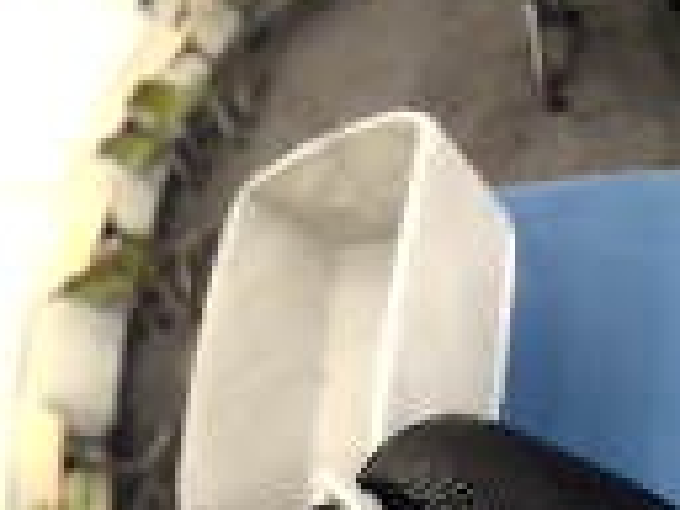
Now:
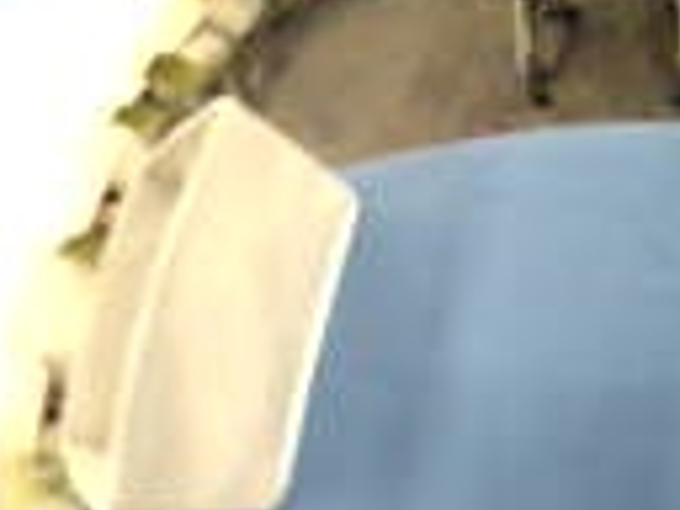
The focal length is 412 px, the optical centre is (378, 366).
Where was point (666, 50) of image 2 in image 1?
[678, 51]
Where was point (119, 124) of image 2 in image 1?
[104, 157]
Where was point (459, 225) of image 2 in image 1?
[636, 263]
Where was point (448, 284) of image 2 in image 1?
[638, 322]
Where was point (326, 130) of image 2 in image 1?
hidden
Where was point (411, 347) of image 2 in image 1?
[611, 386]
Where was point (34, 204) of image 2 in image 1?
[25, 243]
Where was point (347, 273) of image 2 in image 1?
[514, 311]
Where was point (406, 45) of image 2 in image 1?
[402, 55]
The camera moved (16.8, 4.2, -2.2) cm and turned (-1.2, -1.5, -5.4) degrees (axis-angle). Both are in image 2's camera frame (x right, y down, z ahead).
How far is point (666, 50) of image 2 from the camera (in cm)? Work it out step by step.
In image 1: (678, 51)
Lens distortion: too large to triangulate
Depth by eye ≈ 91.4 cm
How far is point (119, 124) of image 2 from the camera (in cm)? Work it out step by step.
In image 1: (104, 157)
Lens distortion: too large to triangulate
Depth by eye ≈ 227.7 cm
